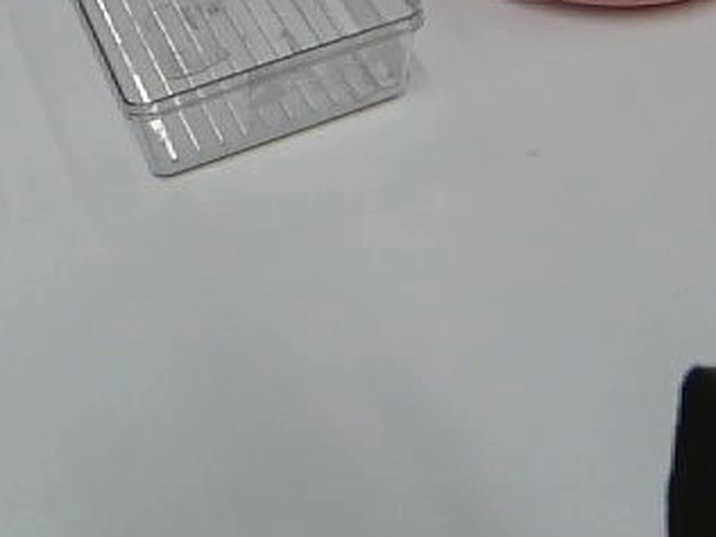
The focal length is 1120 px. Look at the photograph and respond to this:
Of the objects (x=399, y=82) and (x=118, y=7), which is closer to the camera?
(x=399, y=82)

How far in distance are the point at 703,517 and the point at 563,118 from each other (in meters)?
0.39

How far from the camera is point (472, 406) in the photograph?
406mm

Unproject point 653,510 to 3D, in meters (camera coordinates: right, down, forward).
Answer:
(0.096, 0.079, 0.383)

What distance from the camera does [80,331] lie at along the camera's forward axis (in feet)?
1.40

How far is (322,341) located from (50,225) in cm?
12.6

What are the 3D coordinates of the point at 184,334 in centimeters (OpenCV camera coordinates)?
(-6.6, 2.5, 42.5)

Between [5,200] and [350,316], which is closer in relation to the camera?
[350,316]

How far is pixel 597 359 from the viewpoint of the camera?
418mm

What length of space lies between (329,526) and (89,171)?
190 mm

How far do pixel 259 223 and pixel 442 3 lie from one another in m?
0.16

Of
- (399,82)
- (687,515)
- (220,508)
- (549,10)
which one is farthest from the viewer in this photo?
(549,10)

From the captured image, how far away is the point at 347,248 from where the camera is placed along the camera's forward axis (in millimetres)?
449

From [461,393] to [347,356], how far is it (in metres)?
0.04

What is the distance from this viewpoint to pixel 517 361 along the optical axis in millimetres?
417

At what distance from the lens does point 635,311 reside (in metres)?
0.43

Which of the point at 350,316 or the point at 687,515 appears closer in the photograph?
the point at 687,515

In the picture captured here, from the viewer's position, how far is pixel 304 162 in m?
0.48

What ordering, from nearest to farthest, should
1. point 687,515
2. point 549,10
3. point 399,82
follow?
point 687,515, point 399,82, point 549,10

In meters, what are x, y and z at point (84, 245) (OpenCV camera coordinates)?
(-0.111, -0.009, 0.450)

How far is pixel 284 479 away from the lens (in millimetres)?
390

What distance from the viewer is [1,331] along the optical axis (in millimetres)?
425

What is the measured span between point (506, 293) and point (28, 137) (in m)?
0.22
